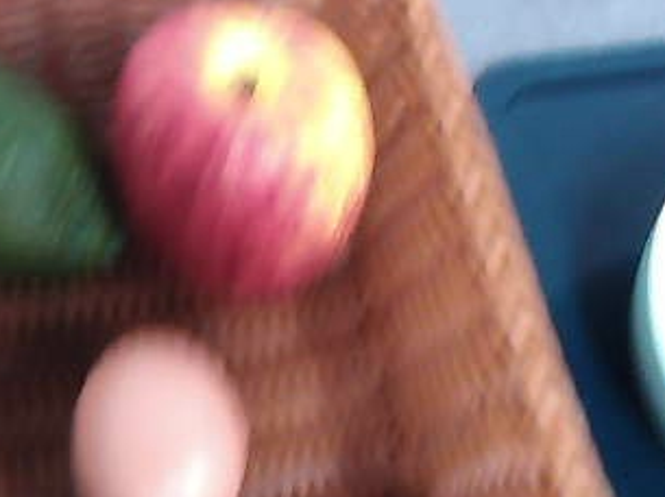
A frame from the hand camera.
Let's figure out how wide the red-yellow apple is. Give it in cm. Digits only. 6.9
Could you work out the distance between the egg at <158, 454> and the red-yellow apple at <240, 110>, in cm? Digits only. 9.0
